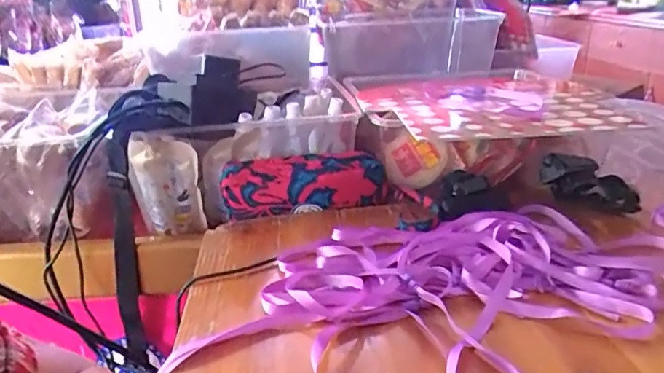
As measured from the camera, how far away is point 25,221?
0.652 metres

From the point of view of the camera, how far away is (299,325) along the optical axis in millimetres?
386

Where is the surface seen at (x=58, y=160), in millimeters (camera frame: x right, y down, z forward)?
(-313, -30, 589)

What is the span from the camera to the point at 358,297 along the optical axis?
0.399m

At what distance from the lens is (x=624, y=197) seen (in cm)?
52.7

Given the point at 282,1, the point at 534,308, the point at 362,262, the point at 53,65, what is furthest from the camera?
the point at 282,1

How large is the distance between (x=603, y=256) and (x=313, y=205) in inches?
11.33

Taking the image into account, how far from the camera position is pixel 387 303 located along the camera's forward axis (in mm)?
391

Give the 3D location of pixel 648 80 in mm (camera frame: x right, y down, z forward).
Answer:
(1431, -479, 2328)

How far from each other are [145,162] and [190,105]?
0.095 metres

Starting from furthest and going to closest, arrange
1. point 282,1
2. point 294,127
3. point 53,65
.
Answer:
point 282,1 → point 53,65 → point 294,127

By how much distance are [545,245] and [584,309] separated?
2.52 inches

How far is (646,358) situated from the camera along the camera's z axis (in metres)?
0.328

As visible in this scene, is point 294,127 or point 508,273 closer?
point 508,273

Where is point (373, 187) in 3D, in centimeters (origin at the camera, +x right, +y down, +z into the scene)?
(4.7, 0.1, 57.8)

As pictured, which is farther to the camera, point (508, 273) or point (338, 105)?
point (338, 105)

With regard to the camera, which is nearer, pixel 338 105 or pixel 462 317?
pixel 462 317

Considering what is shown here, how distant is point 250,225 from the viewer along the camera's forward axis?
55.7 centimetres

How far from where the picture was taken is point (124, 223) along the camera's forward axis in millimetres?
575

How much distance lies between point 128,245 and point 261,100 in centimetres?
26.2

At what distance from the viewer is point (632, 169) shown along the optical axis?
2.868 feet

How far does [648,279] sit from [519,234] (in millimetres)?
100

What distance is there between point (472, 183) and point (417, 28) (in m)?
0.529
